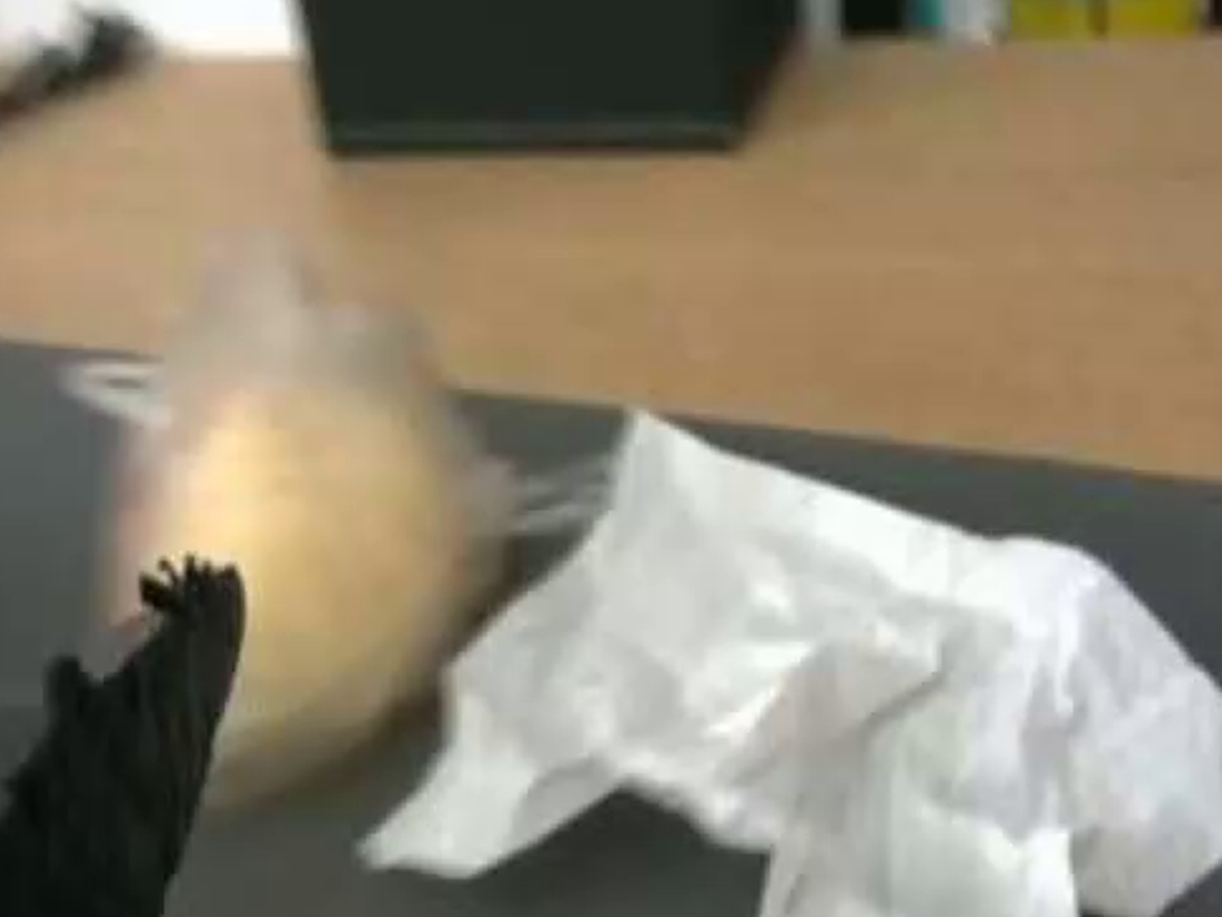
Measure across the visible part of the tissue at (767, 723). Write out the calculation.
Actual span: about 14.4 cm
Edges: (498, 619), (1187, 887)
Apparent span = sqrt((1187 - 498)^2 + (887 - 619)^2) = 739 px
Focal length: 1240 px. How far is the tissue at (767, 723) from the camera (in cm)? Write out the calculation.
Distance = focal length * actual span / apparent span = 1240 * 14.4 / 739 = 24.2 cm
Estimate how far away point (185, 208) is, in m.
0.53
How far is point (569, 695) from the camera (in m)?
0.26
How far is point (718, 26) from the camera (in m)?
0.47
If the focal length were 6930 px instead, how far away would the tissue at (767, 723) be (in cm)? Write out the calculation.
Distance = focal length * actual span / apparent span = 6930 * 14.4 / 739 = 135.0 cm
